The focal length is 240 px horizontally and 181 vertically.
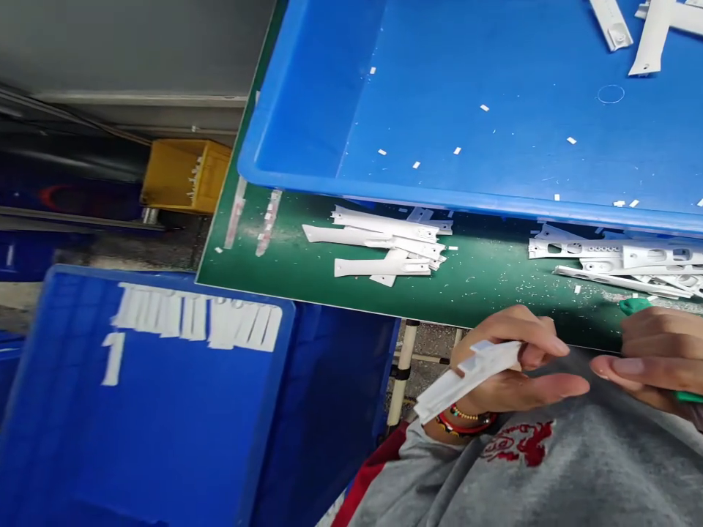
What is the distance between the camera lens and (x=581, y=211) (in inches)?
3.95

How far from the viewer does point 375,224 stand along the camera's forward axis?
0.252 m

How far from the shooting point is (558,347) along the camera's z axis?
81mm

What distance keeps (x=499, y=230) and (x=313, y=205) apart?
0.708ft

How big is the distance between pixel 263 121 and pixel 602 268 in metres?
0.316

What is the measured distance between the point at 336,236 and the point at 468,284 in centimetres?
14.9

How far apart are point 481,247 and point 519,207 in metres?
0.089

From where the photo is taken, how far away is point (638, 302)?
104 mm

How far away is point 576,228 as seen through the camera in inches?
6.02

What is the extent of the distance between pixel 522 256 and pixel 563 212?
3.44 inches

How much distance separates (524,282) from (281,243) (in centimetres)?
27.8

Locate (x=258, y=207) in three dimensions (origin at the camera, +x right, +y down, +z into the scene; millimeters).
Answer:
(-93, -87, 374)

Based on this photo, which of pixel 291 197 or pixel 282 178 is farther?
pixel 291 197

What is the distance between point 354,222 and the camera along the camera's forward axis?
0.267 metres

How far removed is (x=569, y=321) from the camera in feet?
0.511

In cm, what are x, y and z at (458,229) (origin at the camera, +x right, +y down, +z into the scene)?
(9.4, -4.6, 22.4)

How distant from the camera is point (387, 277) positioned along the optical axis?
26.4 centimetres

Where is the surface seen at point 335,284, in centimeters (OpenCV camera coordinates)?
(-1.5, 3.0, 30.8)

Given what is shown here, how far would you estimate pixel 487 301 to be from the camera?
0.664ft
